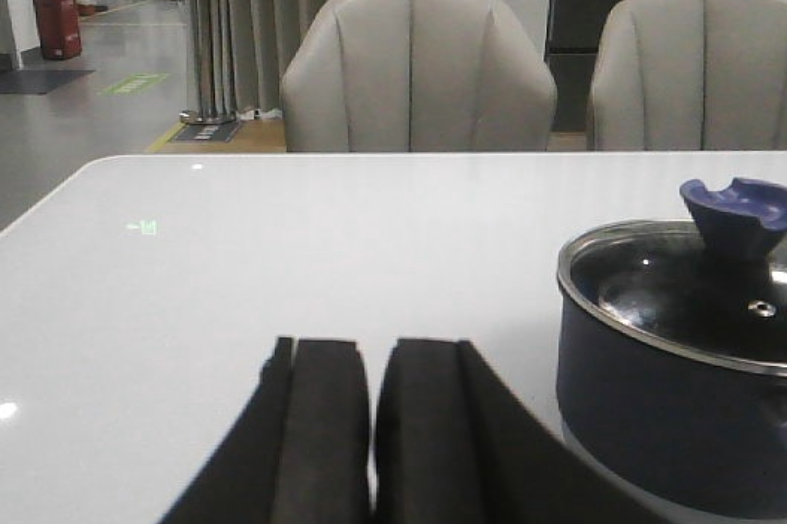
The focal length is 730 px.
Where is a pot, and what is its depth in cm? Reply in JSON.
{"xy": [707, 370], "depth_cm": 31.3}
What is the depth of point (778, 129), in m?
1.31
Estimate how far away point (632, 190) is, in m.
0.79
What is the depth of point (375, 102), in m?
1.37
